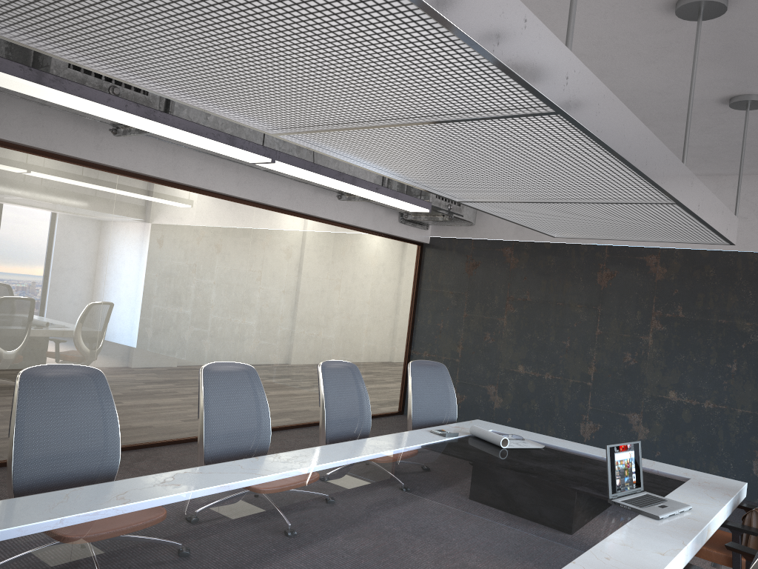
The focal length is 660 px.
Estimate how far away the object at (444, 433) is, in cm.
447.7
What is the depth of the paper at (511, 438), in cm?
449.6
